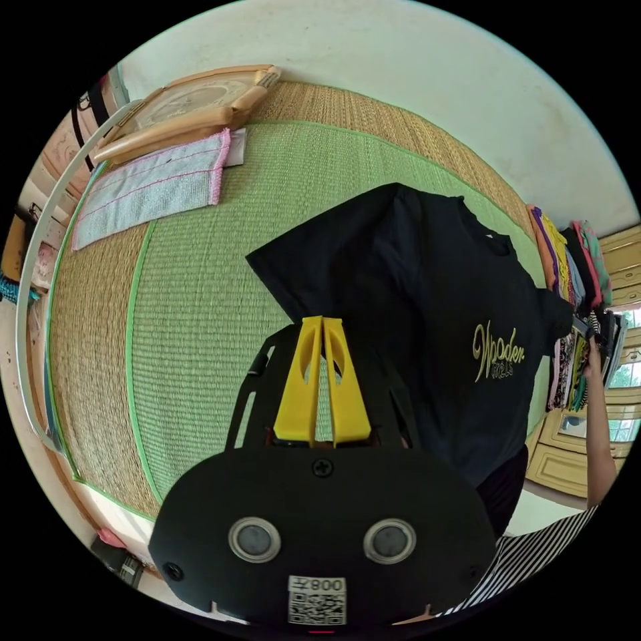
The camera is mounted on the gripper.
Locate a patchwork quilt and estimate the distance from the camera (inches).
patchwork quilt not found
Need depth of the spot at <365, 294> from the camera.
approx. 8.7 in
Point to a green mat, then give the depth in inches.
<214, 320>, 7.1 in
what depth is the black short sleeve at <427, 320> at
approx. 9.5 in
